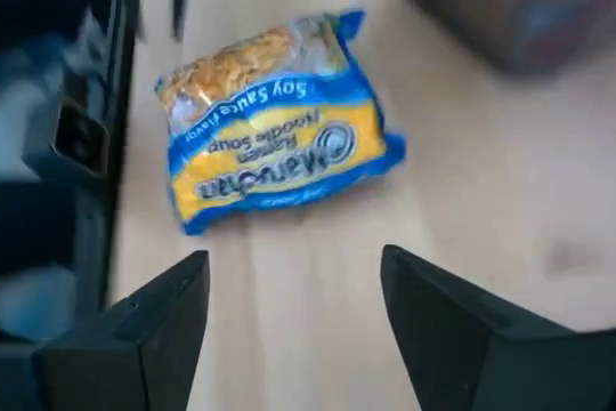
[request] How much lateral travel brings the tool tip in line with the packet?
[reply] left by 0.1 inches
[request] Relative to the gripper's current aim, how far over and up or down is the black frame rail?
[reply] left by 4.6 inches / up by 0.3 inches
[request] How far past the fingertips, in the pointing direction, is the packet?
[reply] around 3.7 inches
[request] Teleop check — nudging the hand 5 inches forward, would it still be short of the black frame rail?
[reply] yes
